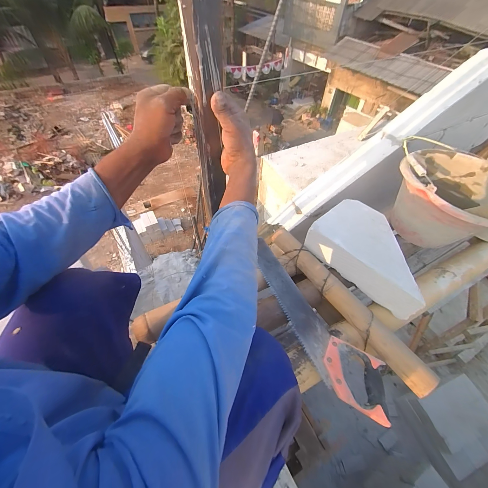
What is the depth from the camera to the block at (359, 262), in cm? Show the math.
Edges: (314, 222), (424, 307)
Actual size across the line of sight ≈ 38.3 cm
Size in pixels = sqrt((424 - 314)^2 + (307 - 222)^2) = 139 px
Focal length ≈ 230 px
Distance = focal length * actual size / size in pixels = 230 * 38.3 / 139 = 63.4 cm
